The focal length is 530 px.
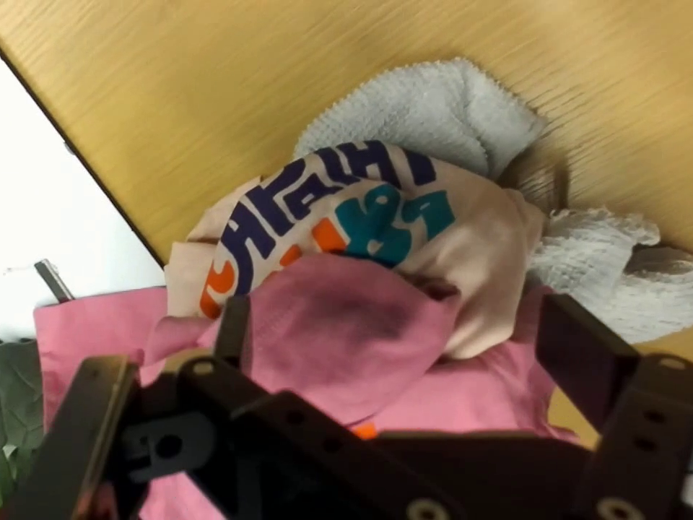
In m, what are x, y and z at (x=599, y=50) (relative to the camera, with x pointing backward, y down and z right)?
(-0.283, -0.108, 0.129)

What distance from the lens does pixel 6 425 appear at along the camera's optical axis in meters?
0.376

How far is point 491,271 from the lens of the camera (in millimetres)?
224

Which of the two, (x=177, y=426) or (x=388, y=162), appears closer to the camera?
(x=177, y=426)

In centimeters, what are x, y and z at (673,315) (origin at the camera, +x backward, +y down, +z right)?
(-29.8, 3.0, 17.4)

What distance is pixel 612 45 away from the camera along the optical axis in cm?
28.2

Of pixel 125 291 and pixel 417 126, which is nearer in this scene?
pixel 417 126

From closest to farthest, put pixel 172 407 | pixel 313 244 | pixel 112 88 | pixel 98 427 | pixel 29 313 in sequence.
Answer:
1. pixel 98 427
2. pixel 172 407
3. pixel 313 244
4. pixel 112 88
5. pixel 29 313

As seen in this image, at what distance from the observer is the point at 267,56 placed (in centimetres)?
29.1

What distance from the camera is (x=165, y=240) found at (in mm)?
341

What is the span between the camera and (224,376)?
0.107 metres

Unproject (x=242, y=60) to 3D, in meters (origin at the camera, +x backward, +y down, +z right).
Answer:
(-0.293, -0.112, -0.058)

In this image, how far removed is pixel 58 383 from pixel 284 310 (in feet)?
0.843

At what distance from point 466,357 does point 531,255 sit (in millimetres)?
55

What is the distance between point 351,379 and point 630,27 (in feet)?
0.745

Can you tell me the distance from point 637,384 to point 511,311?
11.1cm

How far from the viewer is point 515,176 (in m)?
0.312

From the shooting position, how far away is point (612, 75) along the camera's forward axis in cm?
28.8

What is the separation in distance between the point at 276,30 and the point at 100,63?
105 millimetres

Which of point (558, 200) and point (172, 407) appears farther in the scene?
point (558, 200)

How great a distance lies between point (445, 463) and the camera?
9.0 centimetres

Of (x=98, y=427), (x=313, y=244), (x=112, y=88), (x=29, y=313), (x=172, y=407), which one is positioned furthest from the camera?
(x=29, y=313)

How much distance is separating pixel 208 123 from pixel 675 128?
0.256 metres
